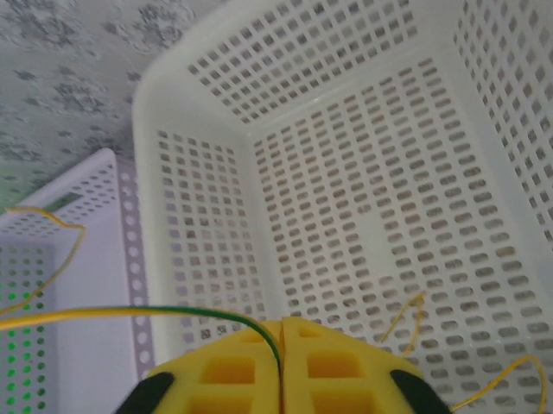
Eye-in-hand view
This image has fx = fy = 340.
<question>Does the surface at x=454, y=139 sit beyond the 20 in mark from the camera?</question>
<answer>Nope</answer>
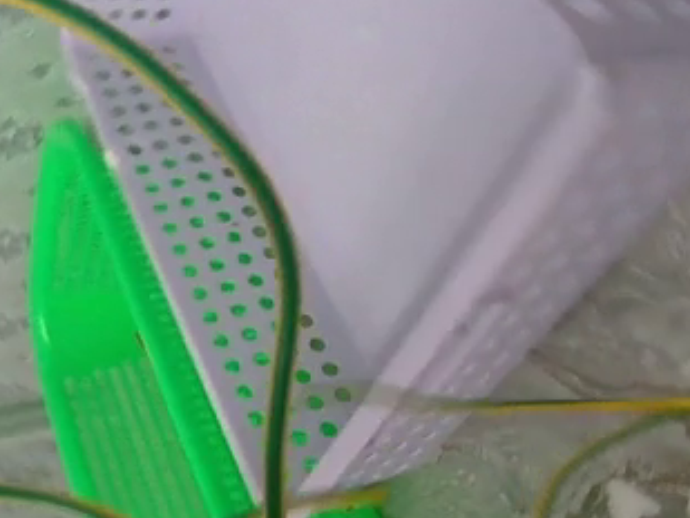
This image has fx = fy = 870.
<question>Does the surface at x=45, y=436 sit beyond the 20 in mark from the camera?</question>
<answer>Yep</answer>
